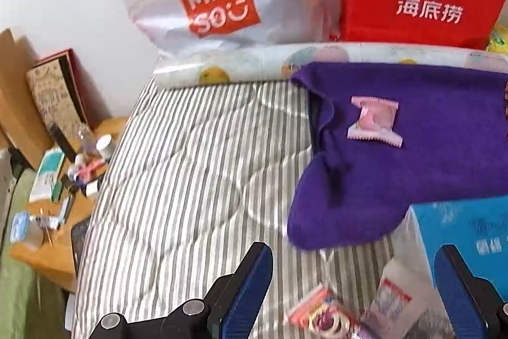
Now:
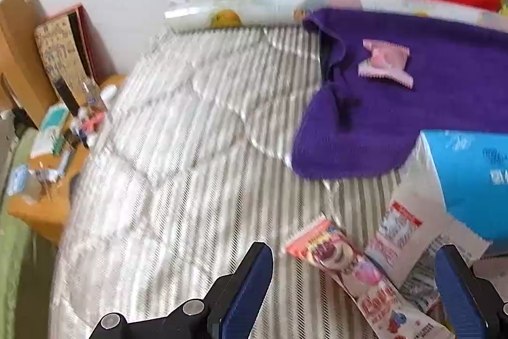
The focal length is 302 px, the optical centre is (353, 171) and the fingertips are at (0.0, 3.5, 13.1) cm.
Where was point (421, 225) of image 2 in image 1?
[411, 301]
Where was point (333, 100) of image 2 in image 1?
[324, 170]
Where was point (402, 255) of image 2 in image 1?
[394, 327]
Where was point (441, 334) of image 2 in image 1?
out of view
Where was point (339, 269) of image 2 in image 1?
out of view
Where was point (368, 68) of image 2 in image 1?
[358, 131]
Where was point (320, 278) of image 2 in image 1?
out of view
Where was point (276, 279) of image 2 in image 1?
out of view
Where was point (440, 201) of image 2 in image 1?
[428, 277]
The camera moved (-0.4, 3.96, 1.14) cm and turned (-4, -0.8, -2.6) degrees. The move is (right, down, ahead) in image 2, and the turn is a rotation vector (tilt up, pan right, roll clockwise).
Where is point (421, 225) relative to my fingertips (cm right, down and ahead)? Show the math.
Match in image 1: (411, 301)
Lens distortion: too large to triangulate
Depth by eye ≈ 17.0 cm
Right of the camera ≈ 3.9 cm
Down from the camera ≈ 3.2 cm
From the fingertips = (right, down, depth) − fingertips = (3.9, 3.2, 17.0) − (0.0, 3.5, 13.1) = (3.9, -0.3, 3.9) cm
Would closing now pinch that exact spot? no
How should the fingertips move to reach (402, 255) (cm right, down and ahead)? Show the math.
Match in image 1: (394, 327)
Lens distortion: too large to triangulate
Depth by eye ≈ 16.9 cm
Right of the camera ≈ 2.8 cm
Down from the camera ≈ 4.9 cm
From the fingertips = (right, down, depth) − fingertips = (2.8, 4.9, 16.9) − (0.0, 3.5, 13.1) = (2.8, 1.4, 3.8) cm
Would closing now pinch that exact spot? no
